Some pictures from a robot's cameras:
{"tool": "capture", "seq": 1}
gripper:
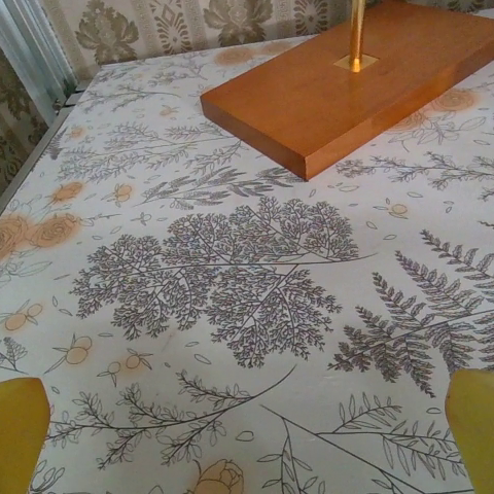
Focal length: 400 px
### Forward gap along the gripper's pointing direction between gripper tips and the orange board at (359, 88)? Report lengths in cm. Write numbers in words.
Twenty-three centimetres.

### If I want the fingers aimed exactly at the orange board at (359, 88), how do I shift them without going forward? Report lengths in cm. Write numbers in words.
Eight centimetres to the right, five centimetres up.

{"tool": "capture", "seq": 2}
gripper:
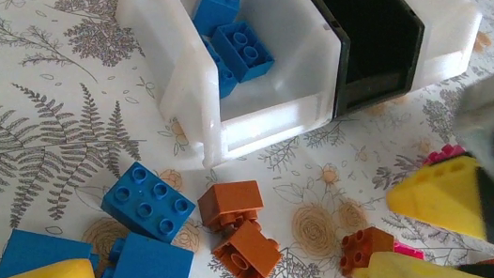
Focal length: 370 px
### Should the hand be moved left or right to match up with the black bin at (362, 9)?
Right.

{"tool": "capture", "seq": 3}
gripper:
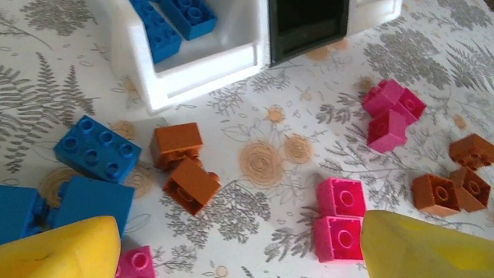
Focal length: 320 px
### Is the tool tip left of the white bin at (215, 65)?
No.

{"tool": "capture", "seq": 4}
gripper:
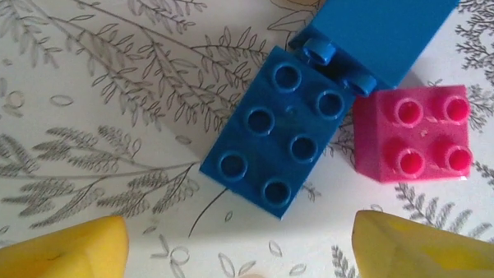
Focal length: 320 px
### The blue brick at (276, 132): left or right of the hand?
Right.

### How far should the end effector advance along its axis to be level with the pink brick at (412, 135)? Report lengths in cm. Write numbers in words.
Two centimetres.

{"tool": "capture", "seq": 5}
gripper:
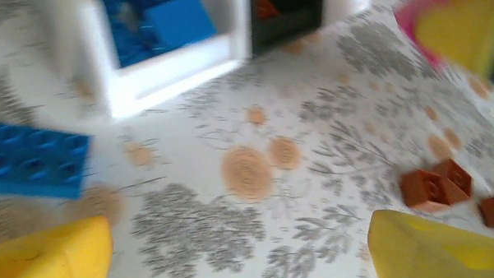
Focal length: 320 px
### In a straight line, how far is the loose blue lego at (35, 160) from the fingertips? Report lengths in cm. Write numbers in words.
Twelve centimetres.

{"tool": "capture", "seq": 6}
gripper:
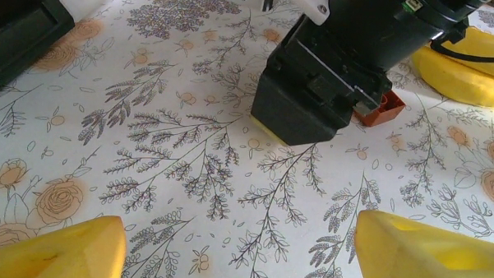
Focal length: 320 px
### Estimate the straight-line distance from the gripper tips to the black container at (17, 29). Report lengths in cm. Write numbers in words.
Twenty-three centimetres.

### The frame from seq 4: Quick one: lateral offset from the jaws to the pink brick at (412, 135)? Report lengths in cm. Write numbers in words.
Six centimetres to the right.

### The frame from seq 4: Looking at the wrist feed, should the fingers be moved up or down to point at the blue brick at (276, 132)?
Up.

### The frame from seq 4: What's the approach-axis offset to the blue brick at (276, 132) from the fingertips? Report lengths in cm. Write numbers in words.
Two centimetres.

